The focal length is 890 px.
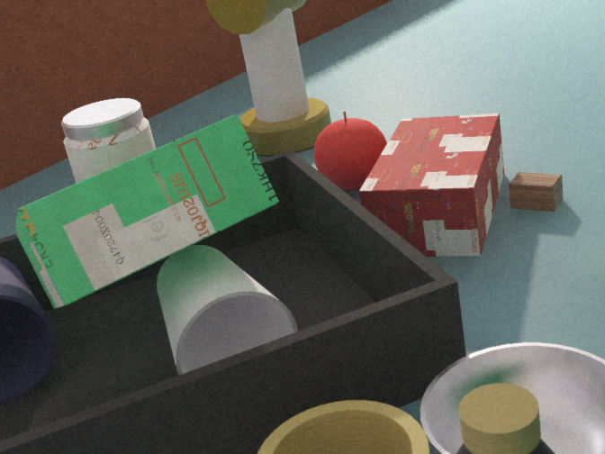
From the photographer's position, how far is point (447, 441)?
0.513 meters

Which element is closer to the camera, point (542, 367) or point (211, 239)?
point (542, 367)

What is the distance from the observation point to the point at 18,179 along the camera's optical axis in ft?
3.587

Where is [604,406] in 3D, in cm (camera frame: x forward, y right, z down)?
(51.2, 17.6, 10.5)

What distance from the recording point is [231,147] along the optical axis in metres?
0.594

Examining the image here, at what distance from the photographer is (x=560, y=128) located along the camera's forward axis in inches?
37.13

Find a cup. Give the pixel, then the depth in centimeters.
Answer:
(223,322), 67.4 centimeters

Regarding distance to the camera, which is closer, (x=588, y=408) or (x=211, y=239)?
(x=588, y=408)

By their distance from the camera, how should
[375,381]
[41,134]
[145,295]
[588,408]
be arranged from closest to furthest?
[588,408] < [375,381] < [145,295] < [41,134]

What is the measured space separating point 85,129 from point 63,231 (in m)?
0.259

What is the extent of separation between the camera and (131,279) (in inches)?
31.12

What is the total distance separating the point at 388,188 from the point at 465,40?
653mm

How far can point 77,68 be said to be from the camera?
3.720 ft

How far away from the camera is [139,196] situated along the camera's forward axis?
1.876 feet

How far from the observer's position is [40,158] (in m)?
1.113

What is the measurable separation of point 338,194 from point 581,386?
25.6 centimetres

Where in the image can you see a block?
[536, 191]

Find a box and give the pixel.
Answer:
(142,211)

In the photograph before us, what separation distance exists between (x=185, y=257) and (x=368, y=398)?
0.178 metres

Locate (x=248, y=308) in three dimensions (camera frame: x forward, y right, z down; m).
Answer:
(0.660, -0.040, 0.060)
